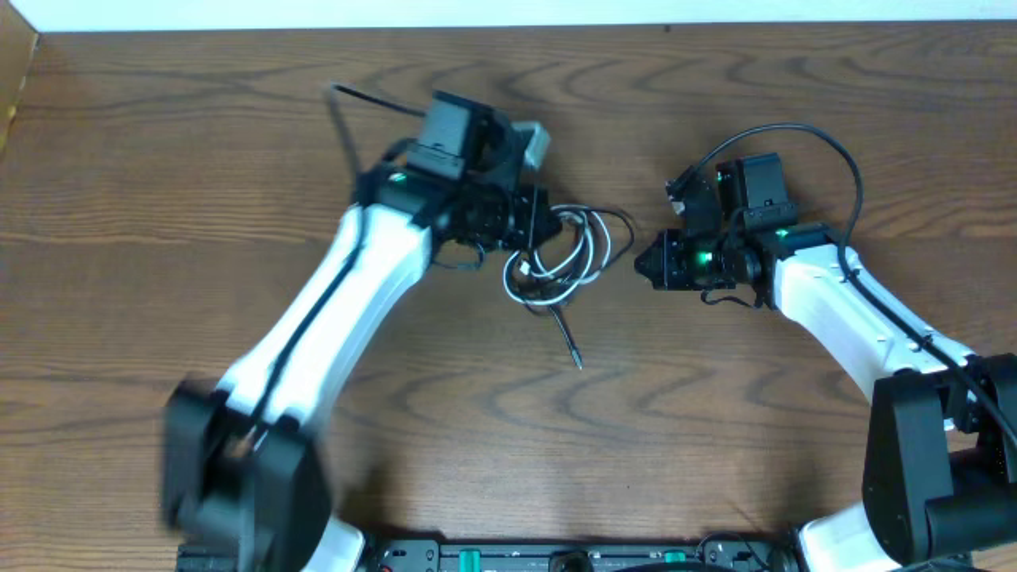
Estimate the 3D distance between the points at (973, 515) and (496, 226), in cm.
43.6
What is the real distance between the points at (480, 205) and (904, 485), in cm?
40.4
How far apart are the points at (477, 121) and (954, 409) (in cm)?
42.1
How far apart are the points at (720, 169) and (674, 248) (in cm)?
10.3
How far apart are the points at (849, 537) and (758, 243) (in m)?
0.253
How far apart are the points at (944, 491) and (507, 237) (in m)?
0.420
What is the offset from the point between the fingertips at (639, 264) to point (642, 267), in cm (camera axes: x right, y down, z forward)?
0.1, 0.4, -1.7
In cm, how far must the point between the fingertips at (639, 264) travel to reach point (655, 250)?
4.7
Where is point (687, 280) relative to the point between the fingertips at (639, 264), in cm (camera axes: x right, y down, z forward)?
3.5, 2.0, -9.5
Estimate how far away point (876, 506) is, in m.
0.487
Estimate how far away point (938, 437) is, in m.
0.440
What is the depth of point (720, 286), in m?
0.818
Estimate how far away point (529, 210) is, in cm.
70.0
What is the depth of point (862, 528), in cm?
56.0
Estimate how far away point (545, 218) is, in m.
0.779
